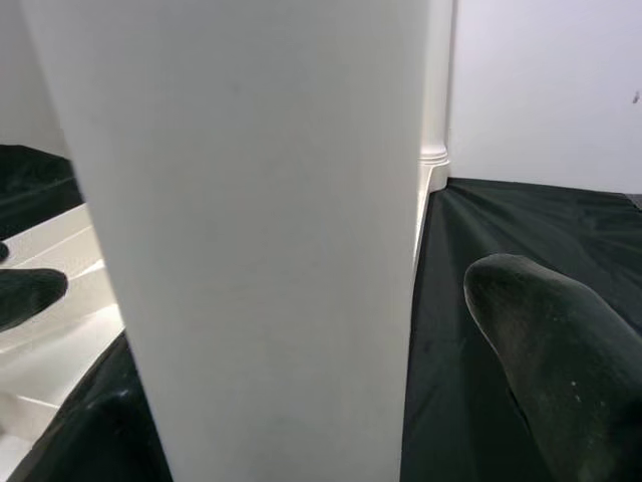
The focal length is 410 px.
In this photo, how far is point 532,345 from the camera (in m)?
0.068

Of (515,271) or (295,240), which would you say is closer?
(295,240)

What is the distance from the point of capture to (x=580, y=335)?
61 millimetres

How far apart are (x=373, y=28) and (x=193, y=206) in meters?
0.031

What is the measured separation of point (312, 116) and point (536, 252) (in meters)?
0.521

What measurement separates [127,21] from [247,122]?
0.59 inches

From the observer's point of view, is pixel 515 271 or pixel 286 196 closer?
pixel 286 196

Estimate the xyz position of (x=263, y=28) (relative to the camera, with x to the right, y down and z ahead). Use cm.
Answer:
(-0.6, -2.3, 4.5)

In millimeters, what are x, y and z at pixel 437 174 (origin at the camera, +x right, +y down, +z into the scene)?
(182, -95, 631)

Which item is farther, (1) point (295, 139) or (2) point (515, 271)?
(2) point (515, 271)

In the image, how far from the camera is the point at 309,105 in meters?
0.048

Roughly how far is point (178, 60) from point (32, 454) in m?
0.053

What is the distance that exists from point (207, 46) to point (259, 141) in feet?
0.037

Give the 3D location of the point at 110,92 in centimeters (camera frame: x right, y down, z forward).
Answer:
(-2.1, -1.4, 4.1)

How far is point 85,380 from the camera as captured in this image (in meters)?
0.064

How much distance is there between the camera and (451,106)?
63.3cm

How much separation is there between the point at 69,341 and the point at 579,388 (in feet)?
1.073

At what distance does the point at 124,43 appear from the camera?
0.040 m

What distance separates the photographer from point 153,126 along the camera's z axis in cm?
4.4

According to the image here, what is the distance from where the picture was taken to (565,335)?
2.47 inches

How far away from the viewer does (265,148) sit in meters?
0.048
